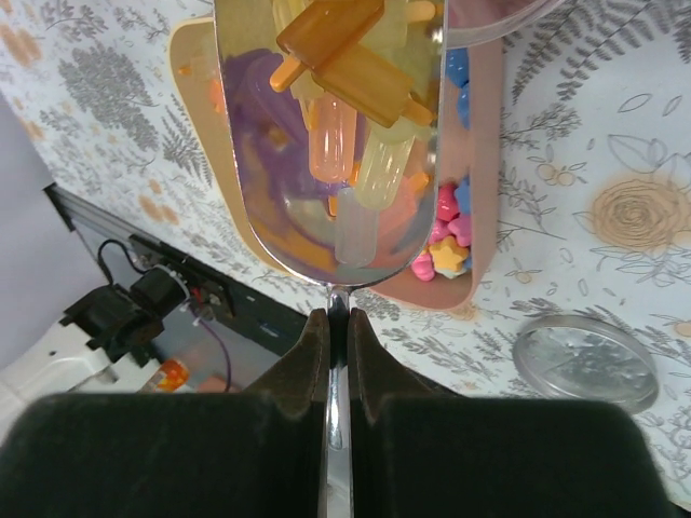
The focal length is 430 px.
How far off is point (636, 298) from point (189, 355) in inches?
31.99

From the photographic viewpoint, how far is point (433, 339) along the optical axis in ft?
1.204

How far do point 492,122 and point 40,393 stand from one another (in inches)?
20.52

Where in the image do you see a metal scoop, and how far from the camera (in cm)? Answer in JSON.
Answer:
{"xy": [283, 192], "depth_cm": 12.6}

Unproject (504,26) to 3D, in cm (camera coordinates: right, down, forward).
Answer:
(4.3, -6.4, 11.3)

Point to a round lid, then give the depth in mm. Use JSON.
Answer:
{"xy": [583, 362], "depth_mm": 285}

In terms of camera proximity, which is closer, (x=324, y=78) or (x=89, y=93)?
(x=324, y=78)

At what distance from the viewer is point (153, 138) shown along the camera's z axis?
0.418m

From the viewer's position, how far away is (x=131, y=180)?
507mm

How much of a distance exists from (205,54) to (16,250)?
629mm

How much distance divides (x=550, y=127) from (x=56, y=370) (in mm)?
530

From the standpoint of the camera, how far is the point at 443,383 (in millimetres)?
402

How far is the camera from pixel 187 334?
78.3 centimetres

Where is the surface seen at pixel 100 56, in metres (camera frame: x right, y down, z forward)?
(-0.223, -0.189, 0.382)

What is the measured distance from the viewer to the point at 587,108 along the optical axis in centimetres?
19.3

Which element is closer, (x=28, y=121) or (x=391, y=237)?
(x=391, y=237)

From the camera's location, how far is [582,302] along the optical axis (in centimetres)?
25.9

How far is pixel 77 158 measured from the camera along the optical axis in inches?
22.00

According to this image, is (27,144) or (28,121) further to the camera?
(27,144)
